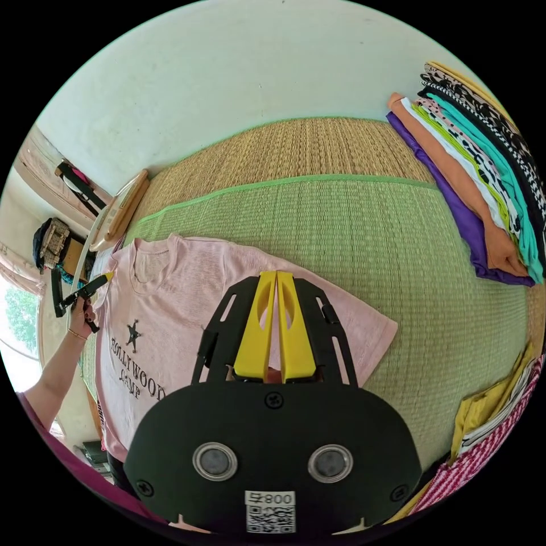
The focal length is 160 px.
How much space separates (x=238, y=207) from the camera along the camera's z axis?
23.1cm

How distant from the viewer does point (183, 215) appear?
274mm

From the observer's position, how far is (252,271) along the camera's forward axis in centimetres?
18.6

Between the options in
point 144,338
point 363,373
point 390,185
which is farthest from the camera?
point 144,338

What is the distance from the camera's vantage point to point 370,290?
14.5 cm

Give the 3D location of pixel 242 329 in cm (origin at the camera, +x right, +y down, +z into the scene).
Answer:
(-1.6, 2.6, 7.5)

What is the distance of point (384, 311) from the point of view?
0.439 feet

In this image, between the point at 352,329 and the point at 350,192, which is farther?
the point at 350,192

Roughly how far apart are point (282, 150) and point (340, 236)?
0.217m

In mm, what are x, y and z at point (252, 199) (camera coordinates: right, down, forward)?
(-35, -119, 228)

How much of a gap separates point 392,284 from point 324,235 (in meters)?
0.094

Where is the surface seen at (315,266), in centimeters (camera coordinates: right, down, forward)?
(4.5, -1.1, 17.0)

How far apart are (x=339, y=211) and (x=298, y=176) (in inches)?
3.56

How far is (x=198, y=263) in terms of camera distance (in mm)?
211

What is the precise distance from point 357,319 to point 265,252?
12.7cm

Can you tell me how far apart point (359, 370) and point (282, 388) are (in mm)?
120

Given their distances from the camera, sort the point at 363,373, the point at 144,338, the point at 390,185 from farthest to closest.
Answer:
1. the point at 144,338
2. the point at 390,185
3. the point at 363,373

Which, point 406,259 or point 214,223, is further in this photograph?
point 214,223

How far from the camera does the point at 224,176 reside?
0.891 feet

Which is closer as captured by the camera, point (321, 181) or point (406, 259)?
point (406, 259)

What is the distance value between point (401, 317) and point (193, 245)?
28.9cm

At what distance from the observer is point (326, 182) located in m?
0.198

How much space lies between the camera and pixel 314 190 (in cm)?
20.0
